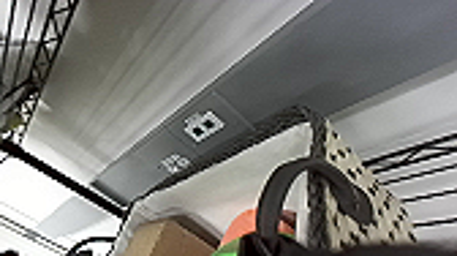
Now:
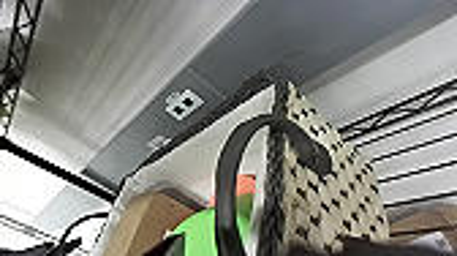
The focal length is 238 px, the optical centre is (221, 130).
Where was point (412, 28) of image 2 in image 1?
[450, 63]
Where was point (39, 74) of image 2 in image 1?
[59, 86]
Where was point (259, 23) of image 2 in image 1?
[291, 50]
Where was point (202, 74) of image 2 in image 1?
[226, 98]
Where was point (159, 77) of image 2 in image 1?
[179, 96]
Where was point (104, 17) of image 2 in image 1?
[130, 35]
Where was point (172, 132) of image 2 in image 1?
[189, 152]
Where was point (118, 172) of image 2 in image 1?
[128, 188]
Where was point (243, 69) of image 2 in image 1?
[269, 95]
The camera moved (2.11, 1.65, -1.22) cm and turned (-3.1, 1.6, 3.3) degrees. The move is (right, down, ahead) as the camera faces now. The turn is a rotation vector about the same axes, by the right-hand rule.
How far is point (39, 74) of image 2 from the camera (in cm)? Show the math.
Match in image 1: (59, 86)
Lens distortion: small
Corrected for the turn = (59, 86) rotated by (3.1, -1.6, -3.3) degrees = (45, 81)
Disparity in y = 81 - 74 = 7 px, too small to triangulate
Depth by eye ~ 47.5 cm
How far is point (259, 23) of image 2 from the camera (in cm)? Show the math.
Match in image 1: (291, 50)
Lens distortion: small
Corrected for the turn = (291, 50) rotated by (3.1, -1.6, -3.3) degrees = (280, 32)
Disparity in x = 280 - 259 = 21 px
Pixels from centre = 280 - 221 = 59 px
Depth = (focal length * move right - pixels from centre * move ahead) / disparity = (238 * 2.11 - 59 * (-1.22)) / 21 = (502.18 - (-71.98)) / 21 = 574.16 / 21 = 27.3 cm
